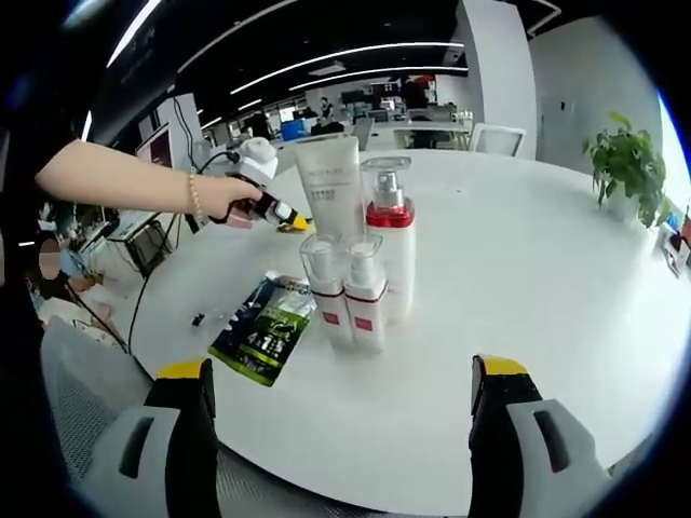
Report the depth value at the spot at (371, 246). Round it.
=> 15 centimeters
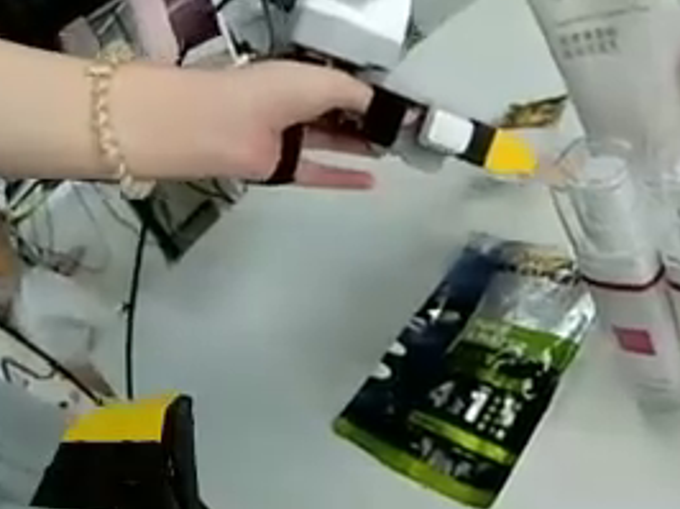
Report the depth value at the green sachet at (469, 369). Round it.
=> 27 centimeters
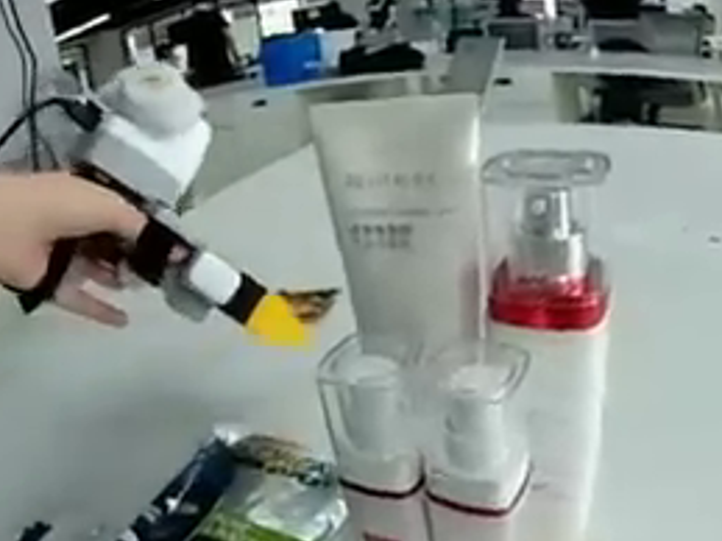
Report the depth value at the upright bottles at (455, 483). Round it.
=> 16 centimeters
